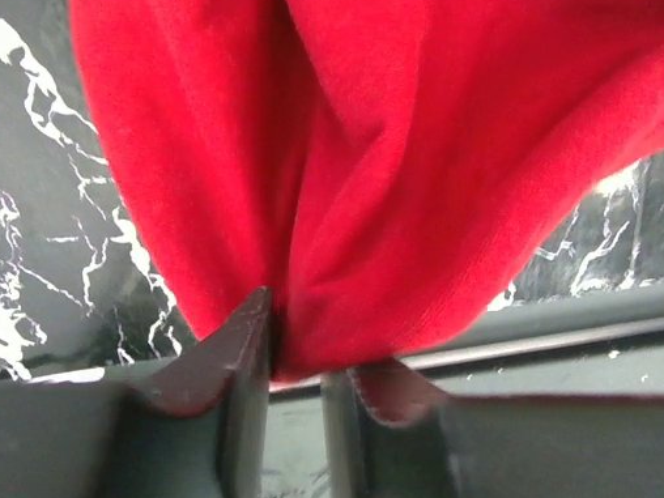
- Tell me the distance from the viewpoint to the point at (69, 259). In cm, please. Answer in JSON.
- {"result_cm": 24.4}
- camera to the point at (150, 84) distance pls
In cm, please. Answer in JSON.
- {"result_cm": 16.3}
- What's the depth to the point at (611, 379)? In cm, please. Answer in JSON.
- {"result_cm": 29.8}
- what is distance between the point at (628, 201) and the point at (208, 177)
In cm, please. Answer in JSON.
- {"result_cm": 19.9}
